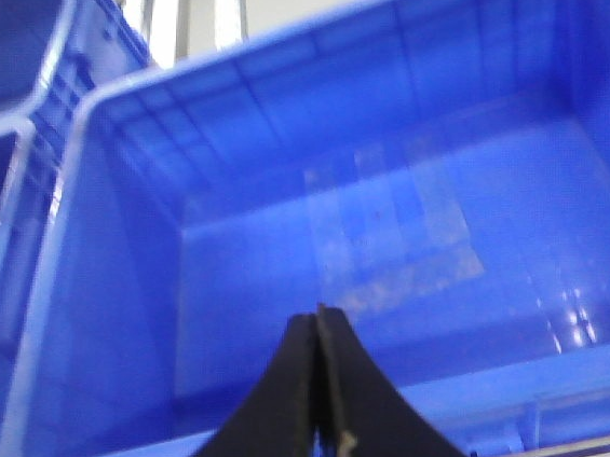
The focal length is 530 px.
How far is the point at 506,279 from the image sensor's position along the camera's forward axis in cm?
43.6

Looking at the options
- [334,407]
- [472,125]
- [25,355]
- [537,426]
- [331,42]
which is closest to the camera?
[334,407]

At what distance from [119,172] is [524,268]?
356 millimetres

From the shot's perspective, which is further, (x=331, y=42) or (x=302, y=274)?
(x=302, y=274)

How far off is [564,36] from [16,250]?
47.1cm

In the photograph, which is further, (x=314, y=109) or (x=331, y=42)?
(x=314, y=109)

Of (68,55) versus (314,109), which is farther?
(68,55)

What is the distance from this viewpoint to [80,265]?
0.39 m

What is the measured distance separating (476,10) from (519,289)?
22.9 cm

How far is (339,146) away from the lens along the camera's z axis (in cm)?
54.0

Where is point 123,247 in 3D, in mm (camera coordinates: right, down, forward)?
(-152, 16, 449)

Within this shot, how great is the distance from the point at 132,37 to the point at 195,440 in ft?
2.02

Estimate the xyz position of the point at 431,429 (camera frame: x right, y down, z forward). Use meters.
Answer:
(0.017, 0.027, 0.073)

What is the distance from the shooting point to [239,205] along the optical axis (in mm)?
559

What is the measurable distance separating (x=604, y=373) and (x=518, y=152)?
293 millimetres

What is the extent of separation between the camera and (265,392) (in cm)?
8.3

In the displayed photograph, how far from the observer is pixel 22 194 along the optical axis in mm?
432

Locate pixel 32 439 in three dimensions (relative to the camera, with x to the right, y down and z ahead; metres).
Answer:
(-0.153, 0.118, 0.307)

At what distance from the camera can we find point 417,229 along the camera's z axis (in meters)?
0.48

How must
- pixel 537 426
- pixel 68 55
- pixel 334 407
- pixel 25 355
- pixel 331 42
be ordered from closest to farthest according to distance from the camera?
pixel 334 407 → pixel 537 426 → pixel 25 355 → pixel 331 42 → pixel 68 55

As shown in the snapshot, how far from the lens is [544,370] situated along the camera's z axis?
0.773 feet

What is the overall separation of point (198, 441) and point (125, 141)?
1.023 ft

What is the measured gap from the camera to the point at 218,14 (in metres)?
0.80
